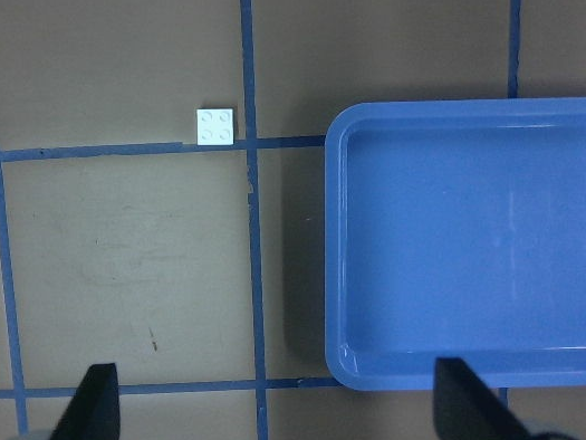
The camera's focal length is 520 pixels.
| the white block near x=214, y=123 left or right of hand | left |
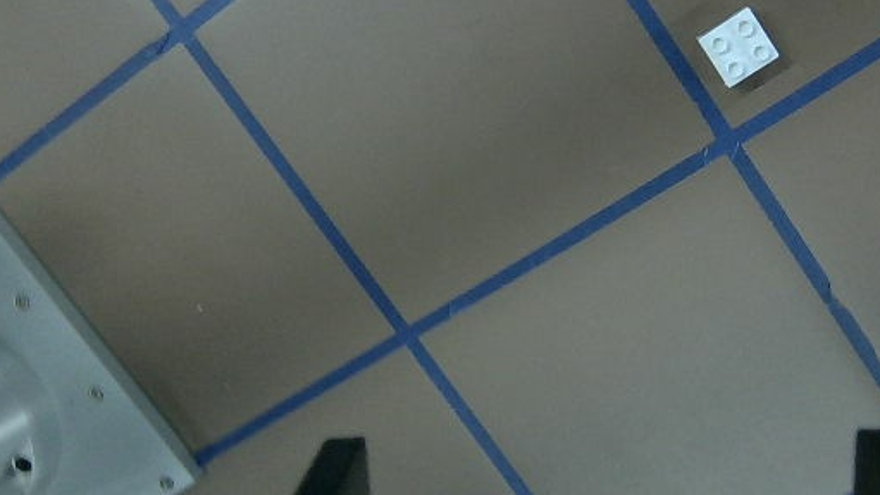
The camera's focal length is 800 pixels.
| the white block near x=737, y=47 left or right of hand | right |
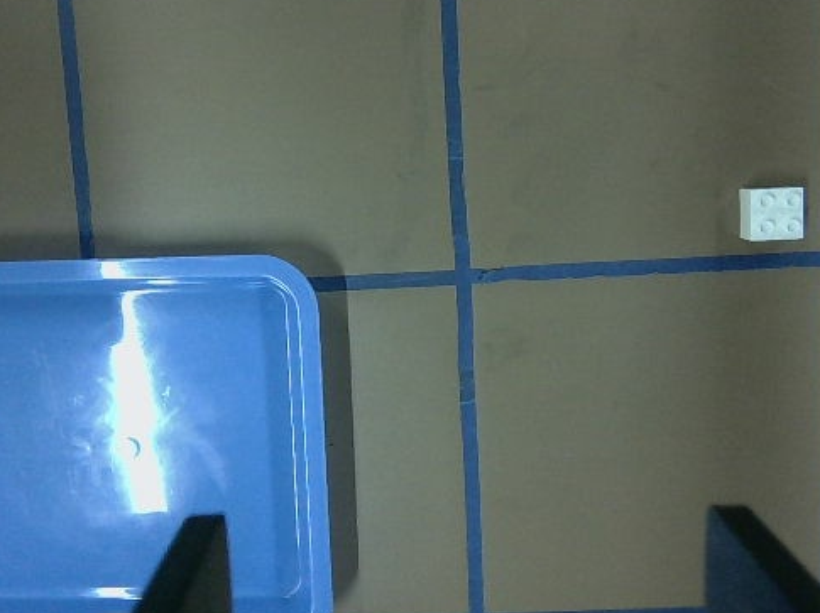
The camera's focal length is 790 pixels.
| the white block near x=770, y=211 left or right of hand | right |
